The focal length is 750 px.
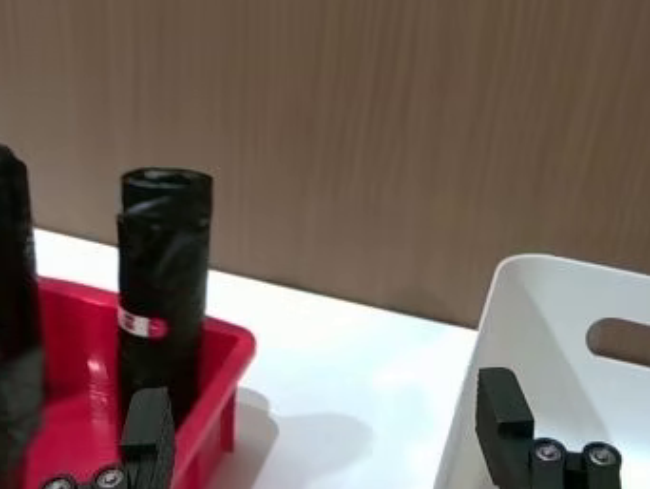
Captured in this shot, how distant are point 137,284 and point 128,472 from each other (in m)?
0.236

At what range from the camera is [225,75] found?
1.744 ft

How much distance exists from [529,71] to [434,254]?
0.496ft

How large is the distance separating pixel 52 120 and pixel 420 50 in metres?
0.304

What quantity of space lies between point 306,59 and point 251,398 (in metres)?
0.228

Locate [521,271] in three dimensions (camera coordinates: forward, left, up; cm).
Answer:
(43.2, -11.2, -1.4)

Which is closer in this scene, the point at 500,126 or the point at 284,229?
the point at 500,126

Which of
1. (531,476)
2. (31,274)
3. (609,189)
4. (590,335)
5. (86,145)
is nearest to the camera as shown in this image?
(531,476)

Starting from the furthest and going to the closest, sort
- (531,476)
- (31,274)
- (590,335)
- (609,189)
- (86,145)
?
(86,145), (590,335), (609,189), (31,274), (531,476)

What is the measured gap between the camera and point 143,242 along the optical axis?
36.1 cm

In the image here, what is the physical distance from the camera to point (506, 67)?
47.5cm

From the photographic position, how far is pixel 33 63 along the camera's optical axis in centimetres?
57.2

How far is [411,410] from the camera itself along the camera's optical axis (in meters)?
0.487

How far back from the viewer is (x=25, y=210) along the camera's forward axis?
1.294ft

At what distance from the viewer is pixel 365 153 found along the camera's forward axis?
53.0cm

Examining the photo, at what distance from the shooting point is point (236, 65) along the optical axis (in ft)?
1.726

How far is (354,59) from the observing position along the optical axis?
0.500 meters

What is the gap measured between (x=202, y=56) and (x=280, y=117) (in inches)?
2.82

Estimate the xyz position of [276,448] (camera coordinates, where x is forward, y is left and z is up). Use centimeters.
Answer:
(45.1, 2.9, -11.8)

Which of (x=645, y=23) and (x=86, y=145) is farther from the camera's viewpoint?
(x=86, y=145)

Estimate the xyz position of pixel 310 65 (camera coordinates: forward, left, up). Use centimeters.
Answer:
(51.1, 1.0, 12.4)

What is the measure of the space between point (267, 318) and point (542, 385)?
203mm
